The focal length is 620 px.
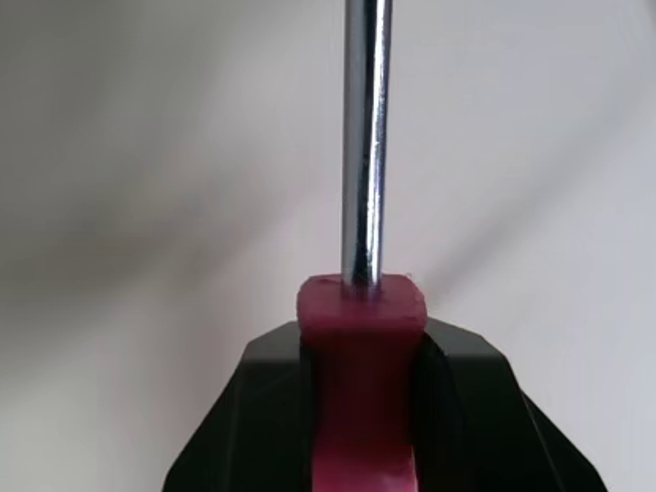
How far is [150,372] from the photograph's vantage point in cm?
13.2

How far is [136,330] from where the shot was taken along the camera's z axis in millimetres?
128

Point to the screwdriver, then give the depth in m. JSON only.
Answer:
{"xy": [366, 120], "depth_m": 0.083}

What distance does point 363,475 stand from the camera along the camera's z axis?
0.091 meters

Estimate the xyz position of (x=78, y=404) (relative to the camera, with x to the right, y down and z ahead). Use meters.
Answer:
(-0.054, 0.034, 0.129)

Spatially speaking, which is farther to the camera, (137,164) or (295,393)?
(137,164)

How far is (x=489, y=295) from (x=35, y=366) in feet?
0.344

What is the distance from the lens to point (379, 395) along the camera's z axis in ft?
0.285

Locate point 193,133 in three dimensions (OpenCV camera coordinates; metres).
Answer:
(-0.026, -0.021, 0.119)

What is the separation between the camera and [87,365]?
0.418 feet

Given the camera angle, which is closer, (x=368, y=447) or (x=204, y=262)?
(x=368, y=447)

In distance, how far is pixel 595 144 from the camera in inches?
5.86

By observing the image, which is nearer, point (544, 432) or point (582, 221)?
point (544, 432)

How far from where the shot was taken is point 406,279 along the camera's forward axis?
0.095m

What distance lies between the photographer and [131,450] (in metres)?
0.136

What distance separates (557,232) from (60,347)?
117mm
